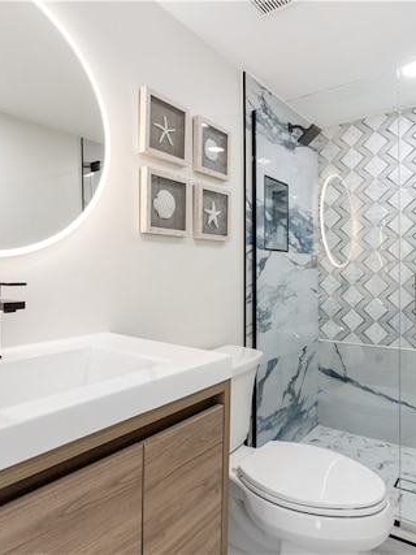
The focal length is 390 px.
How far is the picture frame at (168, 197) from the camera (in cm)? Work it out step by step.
Endpoints: (165, 172), (165, 235)
Physical span: about 25.2 cm
Span in the image = 235 - 172 = 63 px
Depth = focal length * physical span / span in the image = 390 * 25.2 / 63 = 156.0 cm
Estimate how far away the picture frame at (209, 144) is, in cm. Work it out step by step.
Endpoints: (196, 115), (227, 180)
Physical span: about 33.3 cm
Span in the image = sqrt((227 - 196)^2 + (180 - 115)^2) = 72 px
Depth = focal length * physical span / span in the image = 390 * 33.3 / 72 = 180.4 cm
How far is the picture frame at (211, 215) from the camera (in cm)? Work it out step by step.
Endpoints: (212, 186), (211, 240)
Physical span: about 25.3 cm
Span in the image = sqrt((212 - 211)^2 + (240 - 186)^2) = 54 px
Depth = focal length * physical span / span in the image = 390 * 25.3 / 54 = 182.7 cm
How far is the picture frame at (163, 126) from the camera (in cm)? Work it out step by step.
Endpoints: (142, 87), (185, 165)
Physical span: about 35.6 cm
Span in the image = sqrt((185 - 142)^2 + (165 - 87)^2) = 89 px
Depth = focal length * physical span / span in the image = 390 * 35.6 / 89 = 156.0 cm
